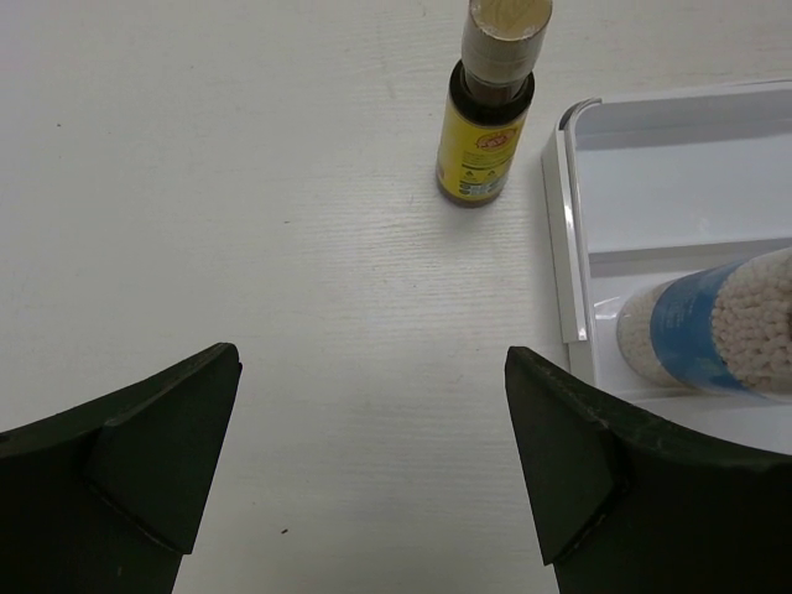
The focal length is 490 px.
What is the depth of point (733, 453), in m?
0.066
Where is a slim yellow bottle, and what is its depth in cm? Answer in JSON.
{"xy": [490, 86], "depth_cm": 18.4}
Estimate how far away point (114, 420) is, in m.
0.087
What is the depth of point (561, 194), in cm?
26.4
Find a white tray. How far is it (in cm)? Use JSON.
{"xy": [670, 185], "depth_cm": 29.0}
